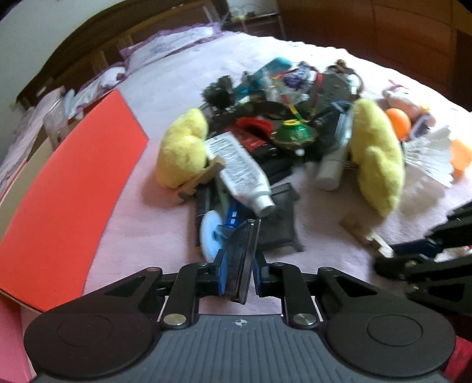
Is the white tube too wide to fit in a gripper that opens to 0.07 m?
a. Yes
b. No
b
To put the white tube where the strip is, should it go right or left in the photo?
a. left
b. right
b
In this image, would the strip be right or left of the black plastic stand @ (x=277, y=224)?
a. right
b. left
a
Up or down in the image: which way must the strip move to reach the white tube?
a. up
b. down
a
